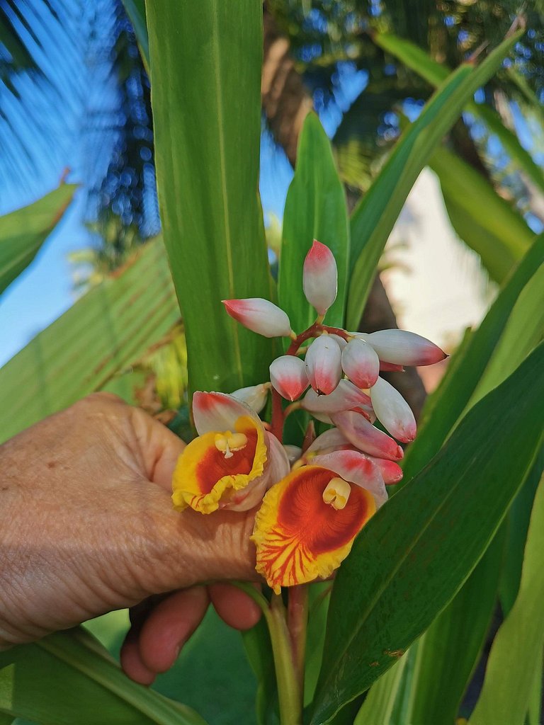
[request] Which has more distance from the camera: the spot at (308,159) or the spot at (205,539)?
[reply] spot at (308,159)
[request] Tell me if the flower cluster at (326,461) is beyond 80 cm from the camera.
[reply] nope
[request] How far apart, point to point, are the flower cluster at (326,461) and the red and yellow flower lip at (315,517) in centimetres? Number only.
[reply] 2.8
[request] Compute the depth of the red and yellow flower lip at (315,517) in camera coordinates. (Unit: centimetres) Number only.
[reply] 37.5
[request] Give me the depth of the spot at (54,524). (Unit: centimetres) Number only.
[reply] 39.1
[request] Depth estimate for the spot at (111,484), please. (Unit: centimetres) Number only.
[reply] 40.9
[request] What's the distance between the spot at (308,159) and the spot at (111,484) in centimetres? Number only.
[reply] 21.1
